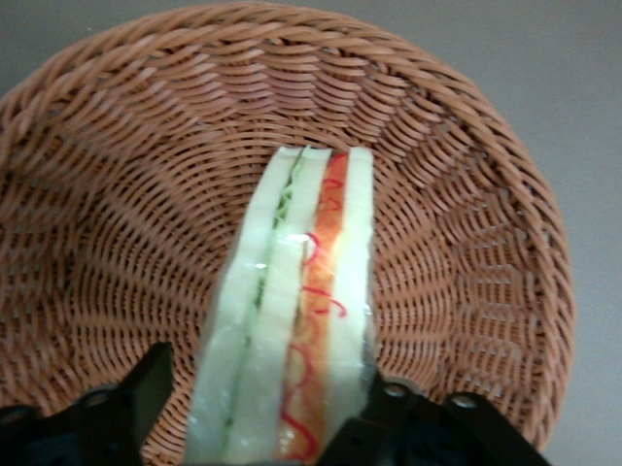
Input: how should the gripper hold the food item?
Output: Gently, so it doesn't get squashed.
Input: Tell me which of the spot at (x=278, y=362) and the spot at (x=468, y=234) sits nearer to the lens.
Output: The spot at (x=278, y=362).
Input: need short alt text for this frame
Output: Wrapped sandwich in a wicker basket
Input: Which is nearer in depth, the round reddish-brown wicker basket located at (x=108, y=194) or the sandwich located at (x=293, y=331)?
Output: The sandwich.
Input: Looking at this photo, is the spot at (x=130, y=452) or the spot at (x=495, y=207) farther from where the picture was taken?
Output: The spot at (x=495, y=207).
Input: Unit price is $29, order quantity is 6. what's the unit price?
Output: $29
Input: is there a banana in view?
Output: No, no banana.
